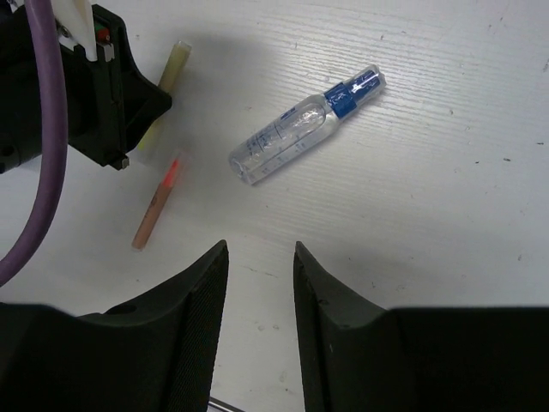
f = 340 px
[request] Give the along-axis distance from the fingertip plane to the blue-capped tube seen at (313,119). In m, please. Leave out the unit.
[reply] 0.127
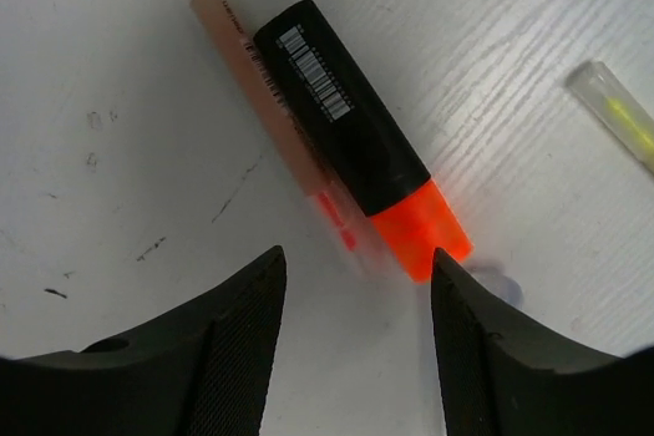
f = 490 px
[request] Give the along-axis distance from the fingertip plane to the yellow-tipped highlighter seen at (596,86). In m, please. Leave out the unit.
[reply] 0.058
